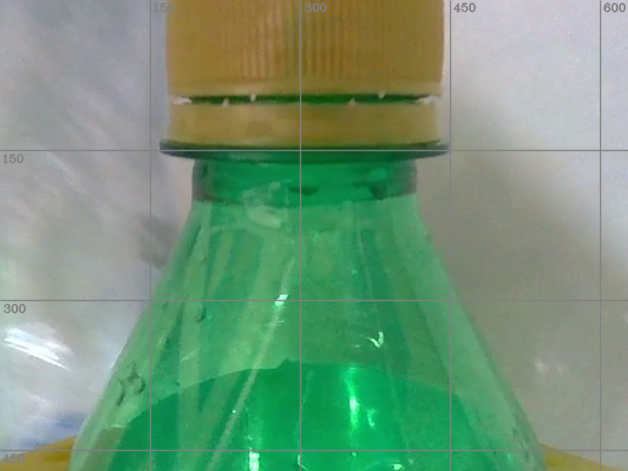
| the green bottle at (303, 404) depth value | 2 in |
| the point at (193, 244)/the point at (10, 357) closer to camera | The point at (193, 244) |
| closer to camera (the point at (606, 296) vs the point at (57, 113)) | The point at (606, 296) |
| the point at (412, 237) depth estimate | 3 in |
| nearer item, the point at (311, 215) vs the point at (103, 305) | The point at (311, 215) |
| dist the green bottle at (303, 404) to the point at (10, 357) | 6 in |
